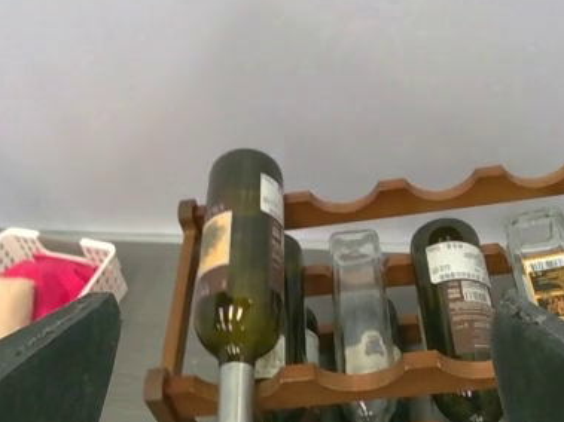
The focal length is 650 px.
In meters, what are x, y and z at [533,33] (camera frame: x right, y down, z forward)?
(0.270, -0.191, 0.681)

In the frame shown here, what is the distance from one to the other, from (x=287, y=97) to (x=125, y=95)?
228 millimetres

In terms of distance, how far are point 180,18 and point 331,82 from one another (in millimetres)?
195

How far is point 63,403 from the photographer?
11.9 cm

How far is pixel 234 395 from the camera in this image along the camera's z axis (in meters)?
0.48

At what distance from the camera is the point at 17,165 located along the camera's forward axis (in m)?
1.03

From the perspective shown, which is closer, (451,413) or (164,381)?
(164,381)

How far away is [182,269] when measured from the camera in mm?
618

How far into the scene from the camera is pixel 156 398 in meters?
0.49

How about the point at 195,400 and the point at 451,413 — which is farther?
the point at 451,413

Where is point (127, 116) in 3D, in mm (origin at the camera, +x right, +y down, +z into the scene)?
(-213, -130, 906)

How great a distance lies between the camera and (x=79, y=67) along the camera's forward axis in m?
0.87

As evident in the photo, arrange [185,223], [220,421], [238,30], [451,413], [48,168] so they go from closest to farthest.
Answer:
[220,421] → [451,413] → [185,223] → [238,30] → [48,168]

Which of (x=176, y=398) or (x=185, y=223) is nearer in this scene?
(x=176, y=398)

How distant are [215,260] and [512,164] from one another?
0.45 m

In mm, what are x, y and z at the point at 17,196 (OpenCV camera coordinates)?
(-438, -23, 1087)

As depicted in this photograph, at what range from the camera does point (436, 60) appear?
0.73m

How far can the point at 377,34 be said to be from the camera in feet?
2.39

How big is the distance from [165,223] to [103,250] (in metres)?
0.15

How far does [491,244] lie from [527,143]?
0.17m

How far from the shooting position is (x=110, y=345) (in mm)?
148

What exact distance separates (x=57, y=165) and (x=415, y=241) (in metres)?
0.60

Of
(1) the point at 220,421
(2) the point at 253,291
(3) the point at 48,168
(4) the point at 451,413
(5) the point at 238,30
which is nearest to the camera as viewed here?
(1) the point at 220,421
